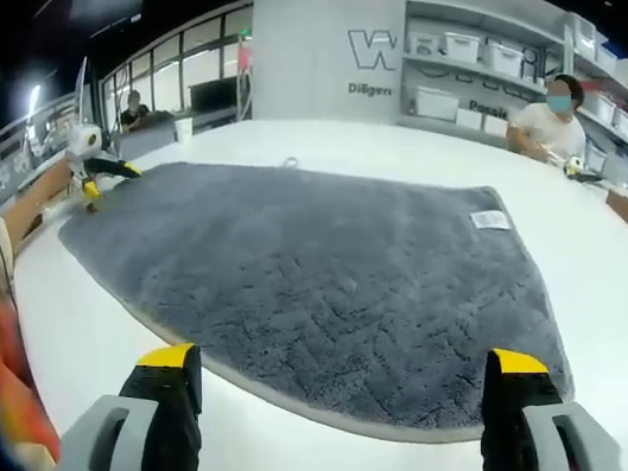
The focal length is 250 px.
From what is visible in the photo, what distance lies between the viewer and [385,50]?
2021mm

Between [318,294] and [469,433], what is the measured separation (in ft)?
0.465

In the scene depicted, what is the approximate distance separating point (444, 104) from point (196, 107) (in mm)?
3429

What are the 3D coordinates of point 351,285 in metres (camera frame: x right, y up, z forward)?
(0.029, -0.038, 0.188)

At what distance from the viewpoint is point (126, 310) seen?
0.172 metres

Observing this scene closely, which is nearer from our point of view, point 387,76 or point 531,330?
point 531,330

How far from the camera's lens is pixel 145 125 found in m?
2.164

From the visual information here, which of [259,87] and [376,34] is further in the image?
[259,87]

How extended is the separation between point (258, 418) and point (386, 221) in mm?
226

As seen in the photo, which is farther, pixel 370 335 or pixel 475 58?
pixel 475 58

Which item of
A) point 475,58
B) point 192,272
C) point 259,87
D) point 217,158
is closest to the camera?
point 192,272

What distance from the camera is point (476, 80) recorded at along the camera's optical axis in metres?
1.794

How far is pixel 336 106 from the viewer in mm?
2503

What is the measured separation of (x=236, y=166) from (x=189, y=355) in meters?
0.414

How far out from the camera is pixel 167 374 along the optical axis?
7.5cm

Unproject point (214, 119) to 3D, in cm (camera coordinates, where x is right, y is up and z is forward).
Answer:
(-117.2, 133.0, 251.6)

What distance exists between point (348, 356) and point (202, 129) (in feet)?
9.493

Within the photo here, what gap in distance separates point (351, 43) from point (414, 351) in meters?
2.897

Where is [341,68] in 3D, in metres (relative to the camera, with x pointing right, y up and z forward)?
(0.256, 1.806, 2.264)

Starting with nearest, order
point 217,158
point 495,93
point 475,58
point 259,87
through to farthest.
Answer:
1. point 217,158
2. point 475,58
3. point 495,93
4. point 259,87

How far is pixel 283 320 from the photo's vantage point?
0.533ft

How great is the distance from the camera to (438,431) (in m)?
0.093

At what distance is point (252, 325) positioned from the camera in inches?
6.29
